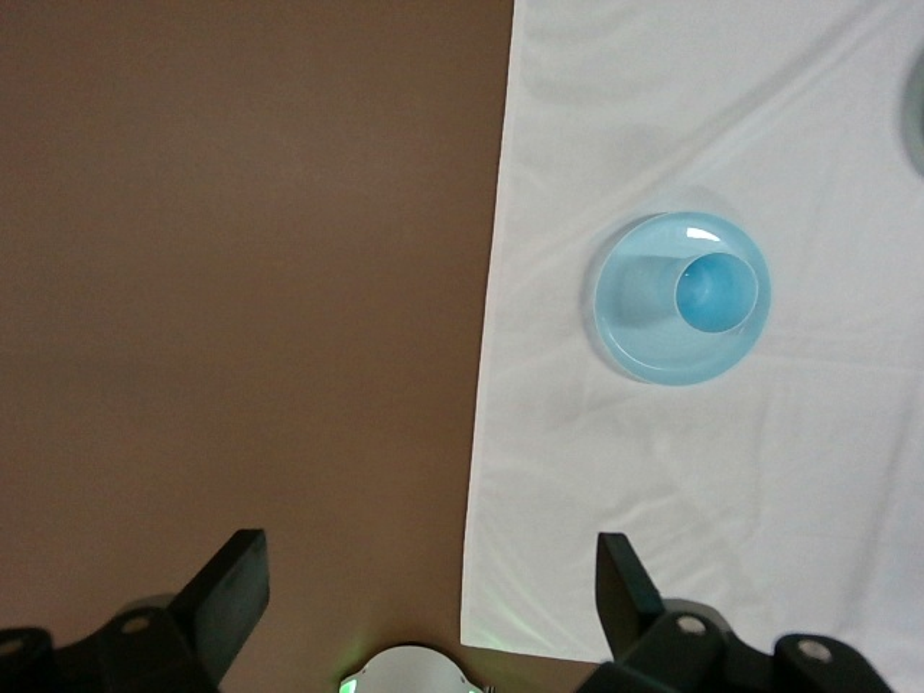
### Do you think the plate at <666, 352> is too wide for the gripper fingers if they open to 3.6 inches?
Yes.

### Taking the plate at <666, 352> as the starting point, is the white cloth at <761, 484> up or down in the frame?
Down.

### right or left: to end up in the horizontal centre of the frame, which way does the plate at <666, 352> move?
Left.

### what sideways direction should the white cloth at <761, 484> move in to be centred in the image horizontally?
Left.

